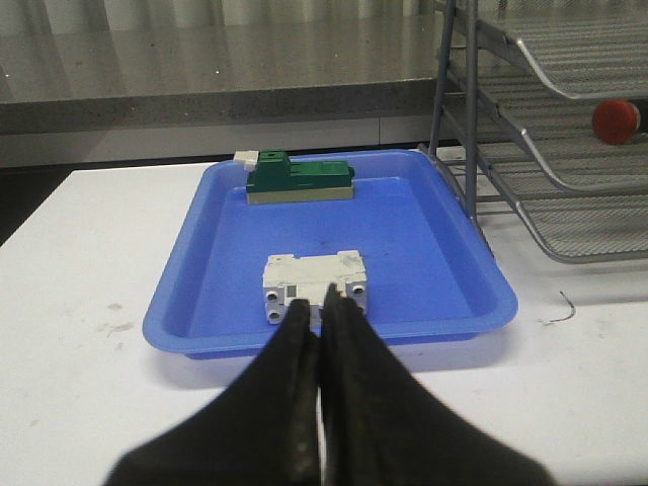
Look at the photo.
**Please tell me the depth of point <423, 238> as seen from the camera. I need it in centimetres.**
47.2 centimetres

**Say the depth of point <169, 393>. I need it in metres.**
0.326 metres

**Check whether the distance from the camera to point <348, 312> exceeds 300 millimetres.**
nope

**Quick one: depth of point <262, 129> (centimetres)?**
67.0 centimetres

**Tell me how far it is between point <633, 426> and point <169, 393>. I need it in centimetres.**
28.1 centimetres

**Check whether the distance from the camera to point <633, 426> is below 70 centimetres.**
yep

